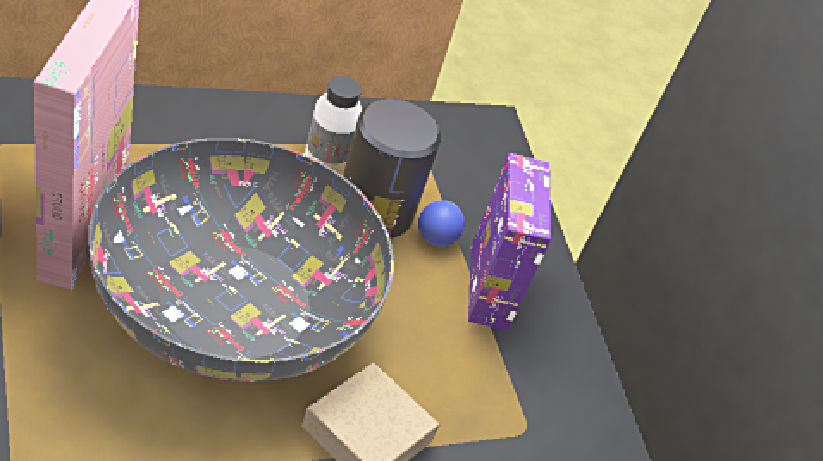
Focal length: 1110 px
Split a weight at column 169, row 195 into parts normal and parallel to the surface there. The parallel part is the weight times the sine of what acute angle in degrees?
52
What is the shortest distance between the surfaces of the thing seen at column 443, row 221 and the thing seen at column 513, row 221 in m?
0.013
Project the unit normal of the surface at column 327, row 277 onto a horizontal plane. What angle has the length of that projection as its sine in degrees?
34
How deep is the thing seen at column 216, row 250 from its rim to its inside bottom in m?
0.073
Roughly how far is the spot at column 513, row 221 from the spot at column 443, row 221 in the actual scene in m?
0.116
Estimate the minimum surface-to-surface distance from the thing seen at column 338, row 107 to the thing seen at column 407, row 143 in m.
0.018
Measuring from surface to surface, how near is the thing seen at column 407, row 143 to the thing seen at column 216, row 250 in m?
0.024
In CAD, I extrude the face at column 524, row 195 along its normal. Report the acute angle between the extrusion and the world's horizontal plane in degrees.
90
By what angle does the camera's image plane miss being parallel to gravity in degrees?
44
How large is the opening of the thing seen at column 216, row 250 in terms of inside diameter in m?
0.229
